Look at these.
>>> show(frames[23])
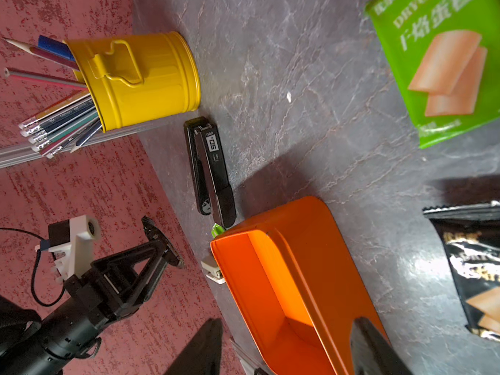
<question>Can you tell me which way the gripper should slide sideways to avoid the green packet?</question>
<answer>Left.</answer>
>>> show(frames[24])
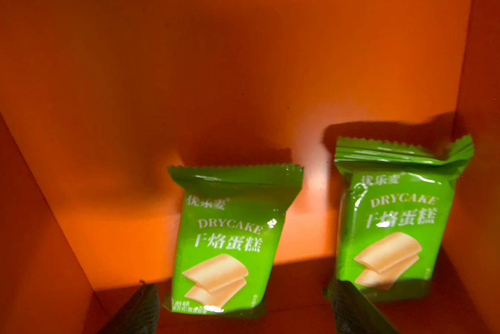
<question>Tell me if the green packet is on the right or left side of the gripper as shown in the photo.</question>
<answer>Right.</answer>
